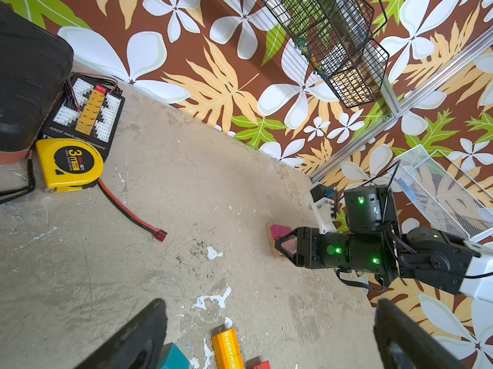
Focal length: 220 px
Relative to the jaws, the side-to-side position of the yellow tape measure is 226 millimeters to the left.
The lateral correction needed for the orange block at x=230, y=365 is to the left.
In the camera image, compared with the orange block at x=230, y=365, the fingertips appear higher.
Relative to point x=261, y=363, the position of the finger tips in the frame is higher.
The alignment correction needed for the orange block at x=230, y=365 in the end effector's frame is 47 millimeters to the left and 211 millimeters down.
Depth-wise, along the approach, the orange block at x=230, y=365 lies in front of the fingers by 86 millimeters.
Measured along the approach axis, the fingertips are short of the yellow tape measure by 177 millimeters.
